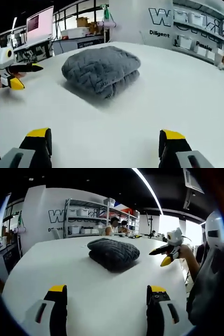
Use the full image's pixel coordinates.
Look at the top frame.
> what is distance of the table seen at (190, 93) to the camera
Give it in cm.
20.5 cm
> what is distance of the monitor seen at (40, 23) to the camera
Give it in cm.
53.5 cm
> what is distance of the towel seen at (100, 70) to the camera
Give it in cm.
19.3 cm
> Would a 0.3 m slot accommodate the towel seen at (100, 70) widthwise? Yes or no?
Yes
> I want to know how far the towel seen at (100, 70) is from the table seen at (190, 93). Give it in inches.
10.0 in
